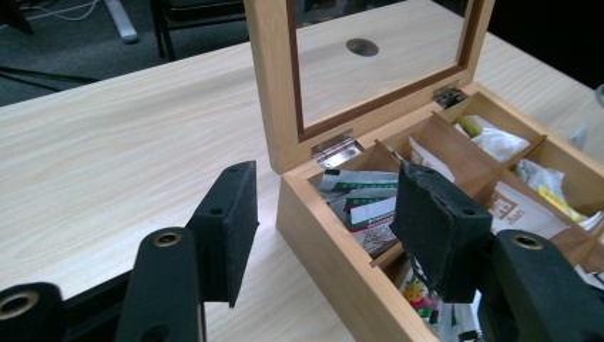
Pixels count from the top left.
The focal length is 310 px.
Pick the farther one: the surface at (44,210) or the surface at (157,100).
The surface at (157,100)
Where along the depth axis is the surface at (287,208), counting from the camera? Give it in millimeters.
Around 224 millimeters
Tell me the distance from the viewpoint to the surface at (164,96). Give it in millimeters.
Around 348 millimeters
